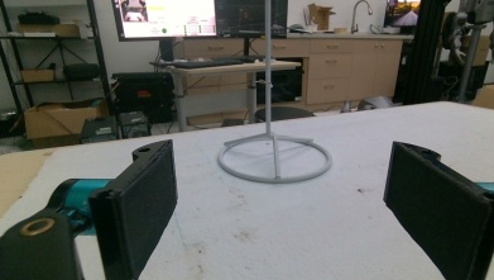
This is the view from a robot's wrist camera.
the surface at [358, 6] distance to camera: 3.06 m.
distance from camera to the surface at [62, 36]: 2.59 m.
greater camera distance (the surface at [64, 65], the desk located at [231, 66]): The surface at [64, 65].
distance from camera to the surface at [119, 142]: 0.41 m.
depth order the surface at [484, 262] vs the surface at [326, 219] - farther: The surface at [326, 219].
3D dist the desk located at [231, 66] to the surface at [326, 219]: 1.46 m.
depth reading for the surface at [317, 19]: 2.89 m.
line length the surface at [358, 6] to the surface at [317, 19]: 0.58 m.
